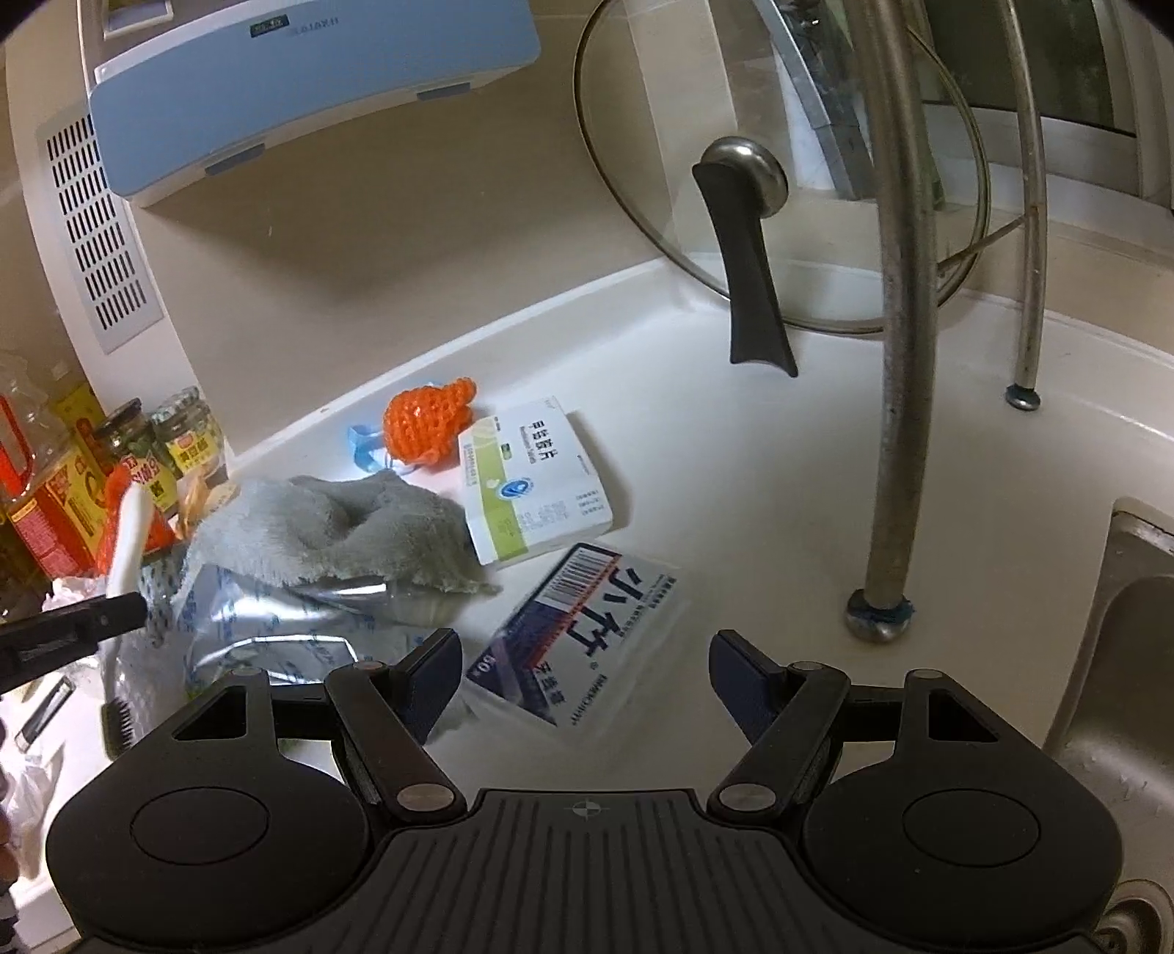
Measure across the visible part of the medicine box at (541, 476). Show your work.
True size ≈ 7.2 cm
Edge pixels: (461, 503), (591, 460)
Size in the image = √((591 − 461)² + (503 − 460)²) = 137 px
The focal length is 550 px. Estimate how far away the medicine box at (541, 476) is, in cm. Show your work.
Depth = focal length × true size / size in the image = 550 × 7.2 / 137 = 28.9 cm
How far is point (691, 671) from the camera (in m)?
0.203
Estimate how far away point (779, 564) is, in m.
0.238
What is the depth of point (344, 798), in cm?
5.4
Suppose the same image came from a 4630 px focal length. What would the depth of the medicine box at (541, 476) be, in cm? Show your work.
Depth = focal length × true size / size in the image = 4630 × 7.2 / 137 = 243.3 cm
